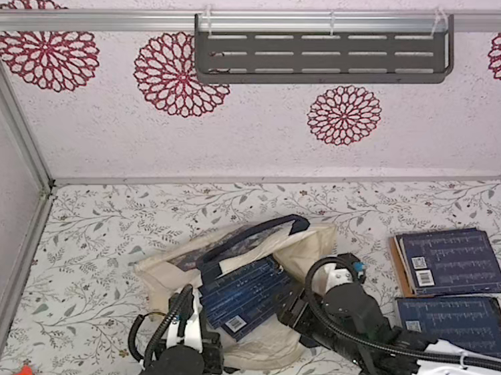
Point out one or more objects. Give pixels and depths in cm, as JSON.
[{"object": "blue grid cover book", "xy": [463, 261], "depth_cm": 101.4}]
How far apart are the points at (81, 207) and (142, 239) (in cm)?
18.7
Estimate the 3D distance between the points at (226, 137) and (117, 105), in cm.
25.5
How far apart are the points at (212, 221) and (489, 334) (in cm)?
62.9
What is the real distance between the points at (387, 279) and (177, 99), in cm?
60.4
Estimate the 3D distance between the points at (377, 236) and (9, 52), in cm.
86.9
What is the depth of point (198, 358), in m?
0.630
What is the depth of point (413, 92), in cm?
110.5
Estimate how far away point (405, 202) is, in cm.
120.3
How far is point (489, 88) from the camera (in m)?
1.090
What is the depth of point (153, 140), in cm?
119.0
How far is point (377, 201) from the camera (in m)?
1.204
